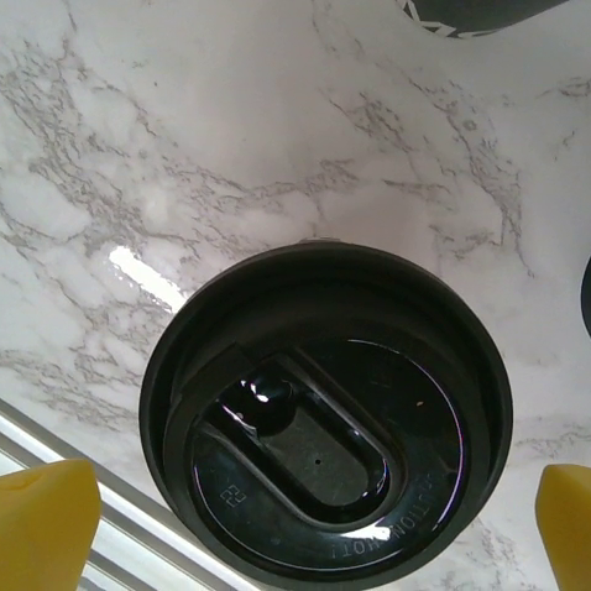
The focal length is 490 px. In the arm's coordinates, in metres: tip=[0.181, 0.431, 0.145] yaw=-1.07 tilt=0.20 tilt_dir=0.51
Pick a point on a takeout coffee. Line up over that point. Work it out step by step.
Takeout coffee: at (328, 419)
Going straight down, the gripper lands at: (318, 461)
Gap right in the image ~ 0.002 m
Gap up in the image ~ 0.009 m
Image right, in the arm's axes = (cos(yaw), sin(yaw)) = (cos(-1.07), sin(-1.07)) = (0.480, -0.877)
Image up, in the arm's axes = (-sin(yaw), cos(yaw)) = (0.877, 0.480)
Move = gap right * image right + gap up * image up = 0.002 * (0.480, -0.877) + 0.009 * (0.877, 0.480) = (0.009, 0.003) m
New position = tip + move = (0.181, 0.431) + (0.009, 0.003) = (0.190, 0.434) m
Length of the move = sqrt(0.009**2 + 0.003**2) = 0.009 m
Lined up to begin with (within 0.02 m)? 0.009 < 0.02, so yes
